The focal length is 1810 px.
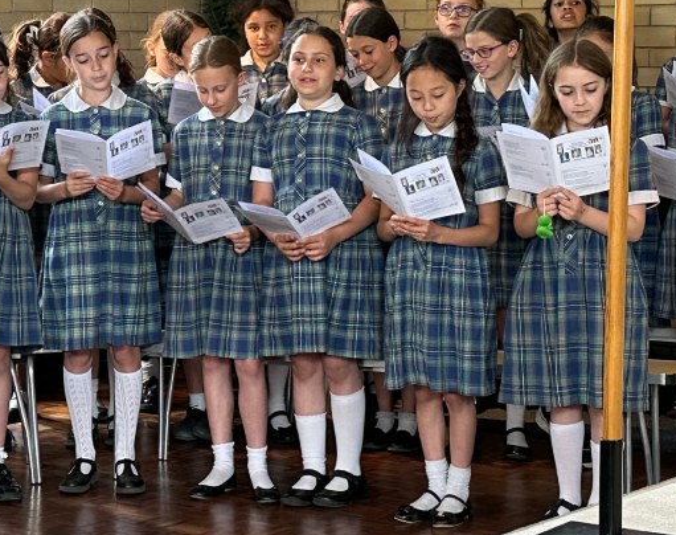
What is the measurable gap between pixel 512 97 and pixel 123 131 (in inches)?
49.7

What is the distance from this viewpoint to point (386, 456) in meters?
6.38

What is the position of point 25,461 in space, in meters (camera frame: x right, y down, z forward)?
(-1.08, 0.67, 6.26)

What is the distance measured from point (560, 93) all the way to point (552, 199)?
1.03 ft

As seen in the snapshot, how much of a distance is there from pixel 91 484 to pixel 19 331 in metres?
0.58

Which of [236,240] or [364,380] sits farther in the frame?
[364,380]

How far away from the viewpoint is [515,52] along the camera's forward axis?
5852 mm

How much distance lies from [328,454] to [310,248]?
1.32m

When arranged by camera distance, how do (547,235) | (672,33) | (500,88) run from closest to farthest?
1. (547,235)
2. (500,88)
3. (672,33)

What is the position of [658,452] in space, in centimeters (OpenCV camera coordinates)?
(96, 55, 554)

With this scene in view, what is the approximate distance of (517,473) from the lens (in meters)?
6.13

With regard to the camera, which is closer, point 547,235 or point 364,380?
point 547,235

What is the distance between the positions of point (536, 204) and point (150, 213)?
127 cm

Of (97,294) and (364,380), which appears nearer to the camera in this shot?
(97,294)

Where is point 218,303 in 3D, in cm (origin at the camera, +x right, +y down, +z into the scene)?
(-37, 11, 560)

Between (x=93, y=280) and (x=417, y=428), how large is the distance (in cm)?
125

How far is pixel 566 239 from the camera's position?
5.12m

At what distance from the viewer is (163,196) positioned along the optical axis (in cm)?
584

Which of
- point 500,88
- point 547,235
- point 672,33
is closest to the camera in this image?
point 547,235

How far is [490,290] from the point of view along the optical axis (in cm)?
526

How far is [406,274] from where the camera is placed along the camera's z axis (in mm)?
5269

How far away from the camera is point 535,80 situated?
5.98 meters

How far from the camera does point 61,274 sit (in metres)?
5.66
